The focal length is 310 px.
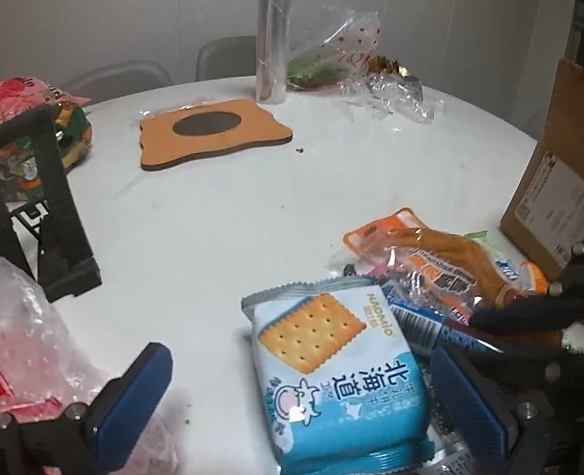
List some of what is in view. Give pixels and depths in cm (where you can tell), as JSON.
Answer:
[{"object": "brown mat", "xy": [212, 131], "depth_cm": 37.6}, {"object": "cracker bag", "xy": [338, 378], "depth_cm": 11.5}, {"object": "black stand", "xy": [36, 207]}]

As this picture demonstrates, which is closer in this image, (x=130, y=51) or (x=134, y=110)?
(x=134, y=110)

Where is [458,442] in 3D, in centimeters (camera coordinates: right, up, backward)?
(9.0, -11.0, -12.1)

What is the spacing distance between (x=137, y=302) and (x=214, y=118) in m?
0.313

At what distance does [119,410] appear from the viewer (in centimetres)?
7.1

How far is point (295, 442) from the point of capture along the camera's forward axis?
0.096 metres

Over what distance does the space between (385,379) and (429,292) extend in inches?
3.42

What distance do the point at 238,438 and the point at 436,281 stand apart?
155 millimetres

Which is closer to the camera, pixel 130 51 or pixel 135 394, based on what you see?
pixel 135 394

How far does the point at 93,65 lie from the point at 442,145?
109.2 centimetres

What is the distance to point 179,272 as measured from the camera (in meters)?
0.210

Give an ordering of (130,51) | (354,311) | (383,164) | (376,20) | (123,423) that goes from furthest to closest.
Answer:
1. (130,51)
2. (376,20)
3. (383,164)
4. (354,311)
5. (123,423)

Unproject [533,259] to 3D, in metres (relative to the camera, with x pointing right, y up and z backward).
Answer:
(0.230, -0.018, -0.228)

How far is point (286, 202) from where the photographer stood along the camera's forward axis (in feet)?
0.908

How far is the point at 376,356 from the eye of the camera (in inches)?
4.81

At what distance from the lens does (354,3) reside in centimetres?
95.3

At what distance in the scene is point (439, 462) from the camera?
0.368 feet

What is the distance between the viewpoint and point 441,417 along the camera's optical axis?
13.3 centimetres
